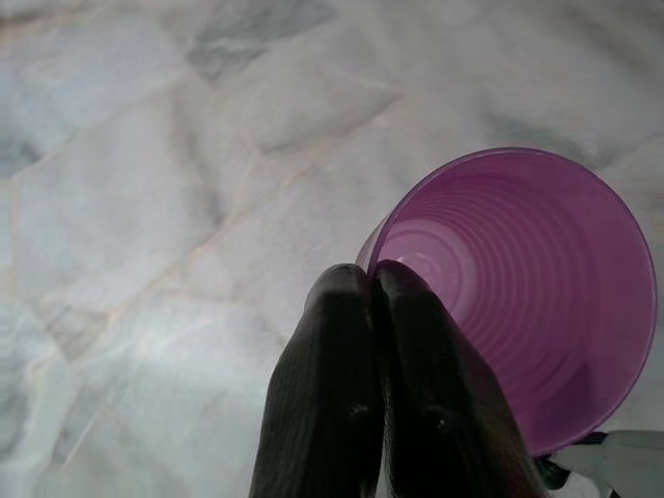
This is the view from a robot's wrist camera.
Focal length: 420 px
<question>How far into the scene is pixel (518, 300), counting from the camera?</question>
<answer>15.0 cm</answer>
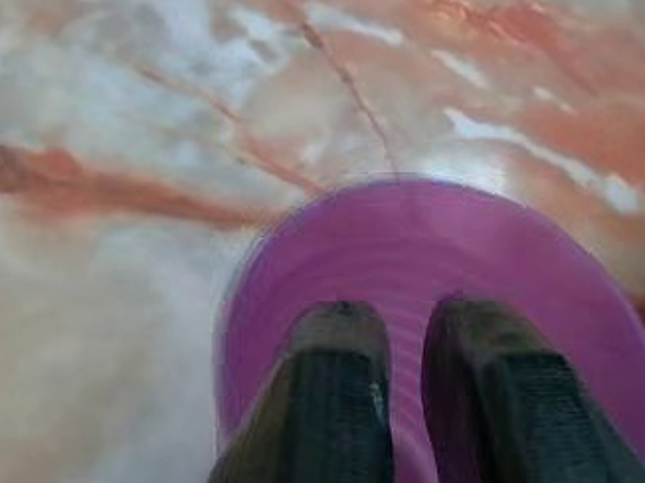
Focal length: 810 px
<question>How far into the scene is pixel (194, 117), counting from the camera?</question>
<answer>23.3 cm</answer>
